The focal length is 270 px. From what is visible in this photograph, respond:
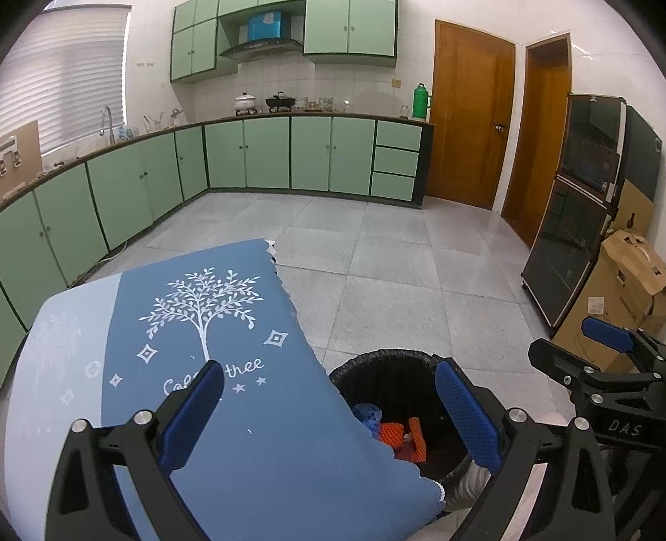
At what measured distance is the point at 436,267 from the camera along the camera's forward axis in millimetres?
1448

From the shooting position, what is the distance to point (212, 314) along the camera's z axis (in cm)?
35.7

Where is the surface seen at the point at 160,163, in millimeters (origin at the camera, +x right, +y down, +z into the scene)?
(-1413, -905, 1695)

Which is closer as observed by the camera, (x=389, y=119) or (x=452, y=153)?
(x=389, y=119)

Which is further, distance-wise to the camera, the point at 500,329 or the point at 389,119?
the point at 389,119

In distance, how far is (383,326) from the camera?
104.6cm

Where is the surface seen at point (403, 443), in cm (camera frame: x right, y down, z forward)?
(18.0, 43.2, 53.9)

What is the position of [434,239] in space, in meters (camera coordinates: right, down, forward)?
(0.711, -0.222, 1.745)

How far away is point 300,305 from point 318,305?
3.18 inches

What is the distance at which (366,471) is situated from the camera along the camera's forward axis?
19.2 centimetres

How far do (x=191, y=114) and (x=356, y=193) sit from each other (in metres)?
2.263

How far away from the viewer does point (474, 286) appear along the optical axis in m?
1.304

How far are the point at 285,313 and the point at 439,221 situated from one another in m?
1.978

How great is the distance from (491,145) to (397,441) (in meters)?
2.803

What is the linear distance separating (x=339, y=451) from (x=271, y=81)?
3045 millimetres

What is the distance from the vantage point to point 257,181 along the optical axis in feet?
7.708

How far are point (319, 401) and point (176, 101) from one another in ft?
10.749

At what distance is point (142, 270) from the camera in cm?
43.9

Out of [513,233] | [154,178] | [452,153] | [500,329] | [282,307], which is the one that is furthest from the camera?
[452,153]

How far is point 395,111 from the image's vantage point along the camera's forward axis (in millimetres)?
2212

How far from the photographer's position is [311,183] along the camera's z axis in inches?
89.44

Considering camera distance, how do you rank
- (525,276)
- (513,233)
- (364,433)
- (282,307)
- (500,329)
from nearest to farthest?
(364,433), (282,307), (500,329), (525,276), (513,233)
